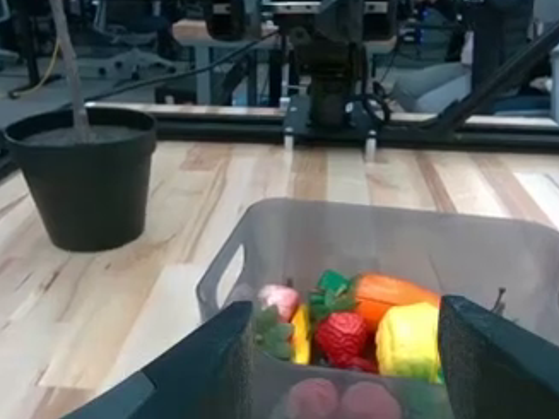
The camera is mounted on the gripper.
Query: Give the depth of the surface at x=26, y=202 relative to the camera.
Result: 583 mm
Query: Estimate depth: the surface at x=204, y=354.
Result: 79 mm
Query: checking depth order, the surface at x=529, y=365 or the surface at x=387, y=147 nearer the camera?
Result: The surface at x=529, y=365
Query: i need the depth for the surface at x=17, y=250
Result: 485 mm
